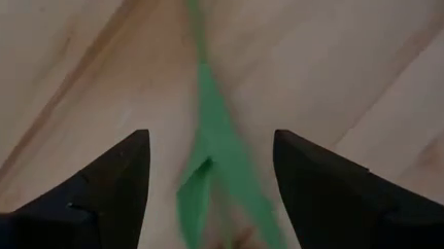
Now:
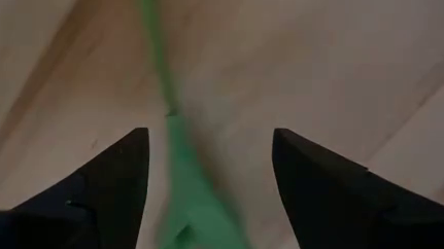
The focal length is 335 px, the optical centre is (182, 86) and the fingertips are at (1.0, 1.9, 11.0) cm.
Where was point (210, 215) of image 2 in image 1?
[228, 148]
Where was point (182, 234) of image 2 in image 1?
[203, 167]
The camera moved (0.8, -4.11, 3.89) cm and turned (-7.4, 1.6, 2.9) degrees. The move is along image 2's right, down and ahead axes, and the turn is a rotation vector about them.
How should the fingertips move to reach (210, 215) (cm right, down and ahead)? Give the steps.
Match in image 1: (228, 148)
Lens distortion: small
Corrected for the turn = (228, 148) rotated by (7.4, -1.6, -2.9) degrees = (220, 102)
Shift in y = 102 - 215 = -113 px
Pixels from centre = 102 - 86 = 16 px
Depth = (focal length × move down - pixels from centre × move ahead) / shift = (335 × (-4.11) - 16 × 3.89) / (-113) = (-1376.85 - 62.24) / (-113) = -1439.09 / (-113) = 12.7 cm
Right of the camera = (x - centre x) × depth / focal length = (210 - 182) × 12.7 / 335 = 1.1 cm
Down from the camera = (y - centre y) × depth / focal length = (215 - 86) × 12.7 / 335 = 4.9 cm
Offset = (right, down, depth) - fingertips = (1.1, 4.9, 12.7) - (1.0, 1.9, 11.0) = (0.1, 3.0, 1.7) cm
Would the fingertips close on that exact spot? no
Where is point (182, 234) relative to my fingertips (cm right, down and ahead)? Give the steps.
Match in image 1: (203, 167)
Lens distortion: small
Corrected for the turn = (203, 167) rotated by (7.4, -1.6, -2.9) degrees = (196, 121)
Shift in y = 121 - 234 = -113 px
Pixels from centre = 121 - 86 = 35 px
Depth = (focal length × move down - pixels from centre × move ahead) / shift = (335 × (-4.11) - 35 × 3.89) / (-113) = (-1376.85 - 136.15) / (-113) = -1513 / (-113) = 13.4 cm
Right of the camera = (x - centre x) × depth / focal length = (182 - 182) × 13.4 / 335 = 0.0 cm
Down from the camera = (y - centre y) × depth / focal length = (234 - 86) × 13.4 / 335 = 5.9 cm
Offset = (right, down, depth) - fingertips = (0.0, 5.9, 13.4) - (1.0, 1.9, 11.0) = (-1.0, 4.0, 2.4) cm
Would the fingertips close on that exact spot? no
